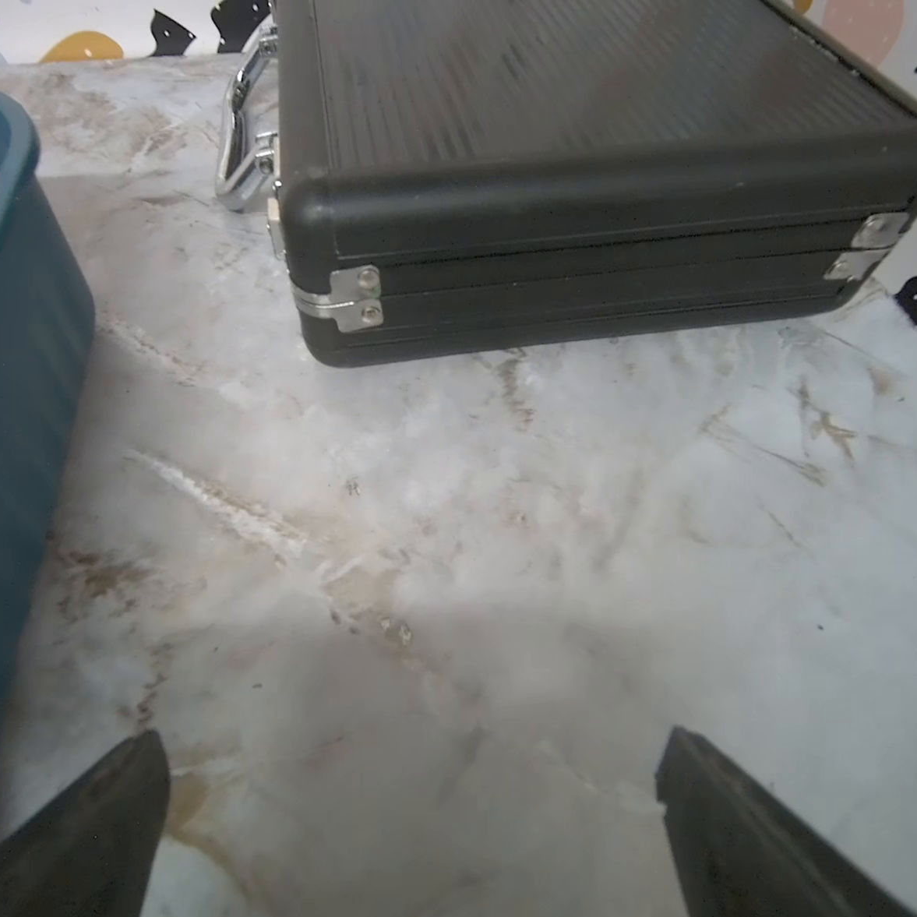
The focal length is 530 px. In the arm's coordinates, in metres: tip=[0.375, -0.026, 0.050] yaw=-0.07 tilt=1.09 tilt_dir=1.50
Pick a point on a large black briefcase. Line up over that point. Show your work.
Large black briefcase: pixel (538, 170)
Where the gripper would land: (417, 789)
Offset right in the picture ≈ 0.032 m
Offset up in the picture ≈ 0.132 m
Picture right, in the arm's axes = (cos(yaw), sin(yaw)) = (cos(-0.07), sin(-0.07)) = (0.998, -0.070)
Picture up, in the arm's axes = (-sin(yaw), cos(yaw)) = (0.070, 0.998)
Move = offset right × picture right + offset up × picture up = 0.032 × (0.998, -0.070) + 0.132 × (0.070, 0.998) = (0.041, 0.129) m
Goal = tip + move = (0.375, -0.026) + (0.041, 0.129) = (0.416, 0.103) m
Length of the move = √(0.041² + 0.129²) = 0.135 m
Lined up before moving (within 0.02 m)? 0.135 ≥ 0.02, so no
